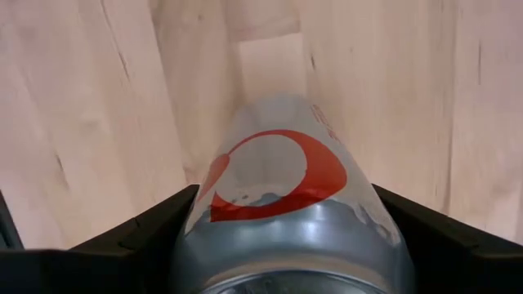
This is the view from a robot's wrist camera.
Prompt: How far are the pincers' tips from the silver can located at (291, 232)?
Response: 56 millimeters

